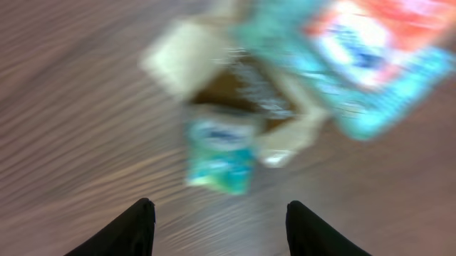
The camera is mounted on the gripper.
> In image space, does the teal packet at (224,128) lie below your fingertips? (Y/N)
N
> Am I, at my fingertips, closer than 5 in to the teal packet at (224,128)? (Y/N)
Y
